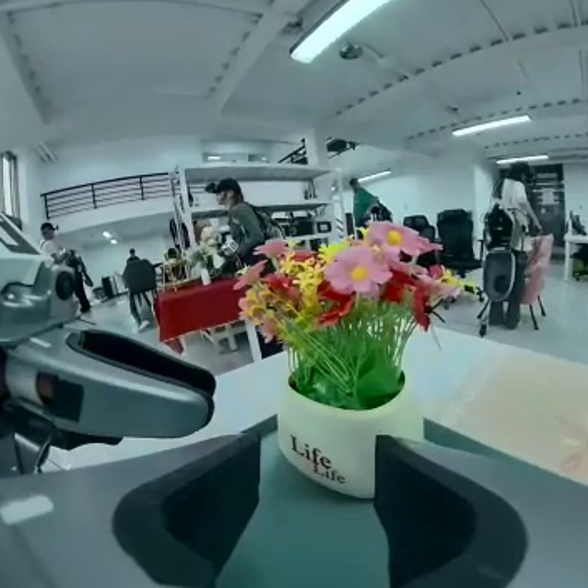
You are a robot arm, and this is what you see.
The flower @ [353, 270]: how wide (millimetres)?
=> approx. 28 mm
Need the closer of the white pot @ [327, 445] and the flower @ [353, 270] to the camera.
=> the flower
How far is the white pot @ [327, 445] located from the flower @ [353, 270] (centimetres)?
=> approx. 12.2 cm
